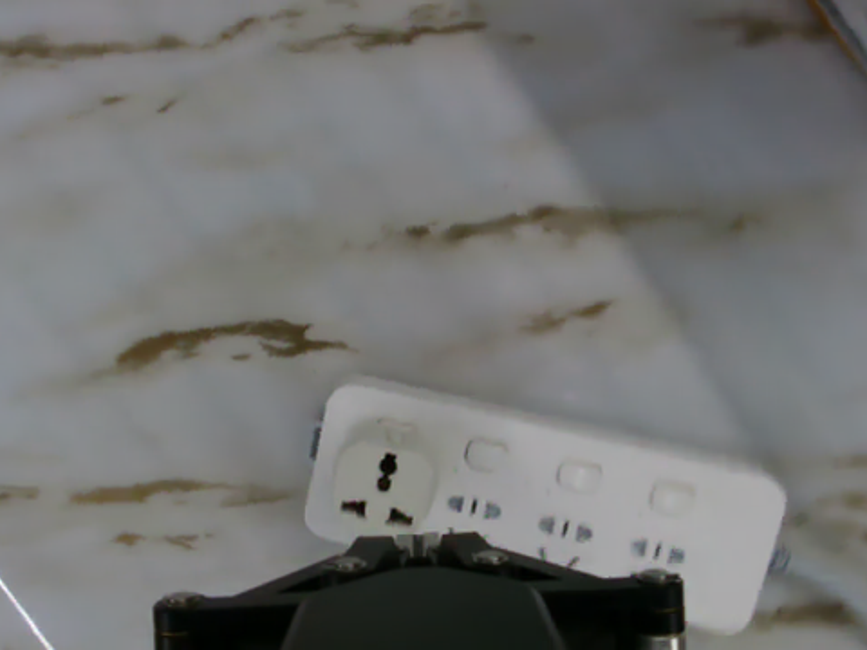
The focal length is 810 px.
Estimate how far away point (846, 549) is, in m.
0.395
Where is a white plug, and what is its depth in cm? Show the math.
Location: (387, 475)
Endpoints: (335, 478), (436, 478)
Size in pixels = 436 - 335 = 101 px
Real size ≈ 4.3 cm
Depth = focal length × real size / size in pixels = 810 × 4.3 / 101 = 34.5 cm
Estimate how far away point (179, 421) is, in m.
0.399
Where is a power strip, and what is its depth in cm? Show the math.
Location: (611, 504)
Endpoints: (317, 449), (770, 556)
Size in pixels = √((770 - 317)² + (556 - 449)²) = 465 px
Real size ≈ 21.0 cm
Depth = focal length × real size / size in pixels = 810 × 21.0 / 465 = 36.6 cm
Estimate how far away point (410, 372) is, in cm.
39.1
